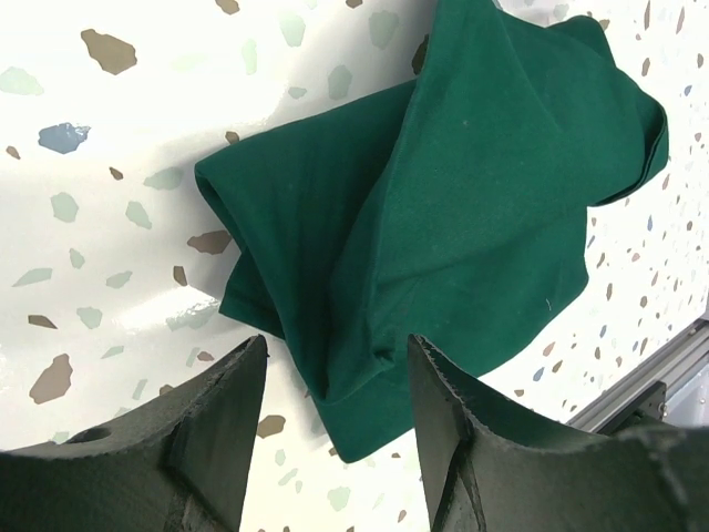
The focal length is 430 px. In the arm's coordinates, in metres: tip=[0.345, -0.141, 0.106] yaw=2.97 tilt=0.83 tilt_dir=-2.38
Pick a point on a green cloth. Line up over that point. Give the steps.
Green cloth: at (419, 207)
Spot straight below the gripper: (270, 300)
Gap right in the picture ≈ 0.066 m
Gap up in the picture ≈ 0.042 m
Picture right, in the arm's axes = (cos(yaw), sin(yaw)) = (cos(2.97), sin(2.97)) = (-0.985, 0.171)
Picture up, in the arm's axes = (-sin(yaw), cos(yaw)) = (-0.171, -0.985)
Move = gap right · picture right + gap up · picture up = 0.066 · (-0.985, 0.171) + 0.042 · (-0.171, -0.985) = (-0.072, -0.030) m
New position = tip + move = (0.345, -0.141) + (-0.072, -0.030) = (0.273, -0.171) m
Distance to move = √((-0.072)² + (-0.030)²) = 0.078 m
Lined up before the move (within 0.02 m)? 0.078 ≥ 0.02, so no
